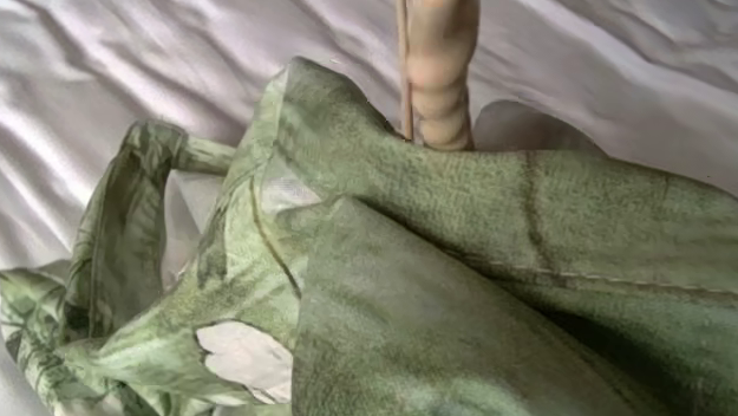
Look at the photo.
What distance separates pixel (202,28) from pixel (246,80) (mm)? 47 millimeters
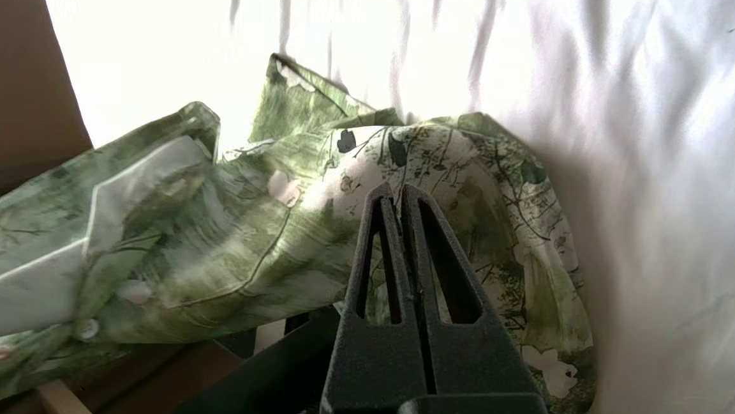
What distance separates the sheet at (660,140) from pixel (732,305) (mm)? 112 millimeters
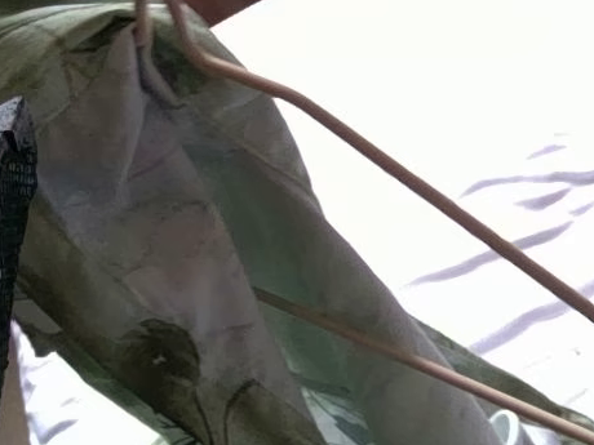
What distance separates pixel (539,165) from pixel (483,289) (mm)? 133 millimeters
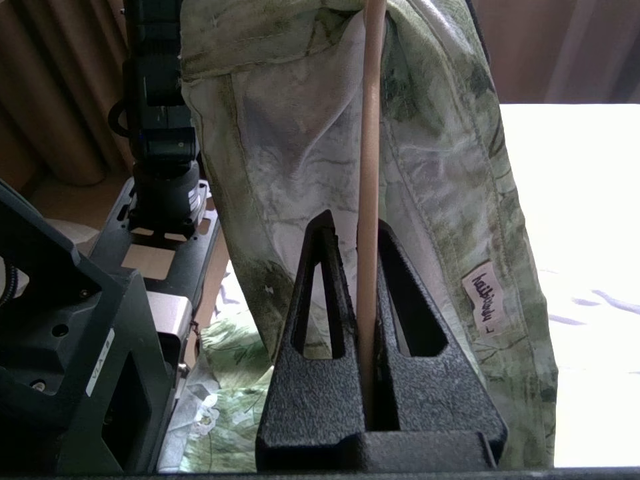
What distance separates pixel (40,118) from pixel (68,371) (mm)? 1805 millimeters
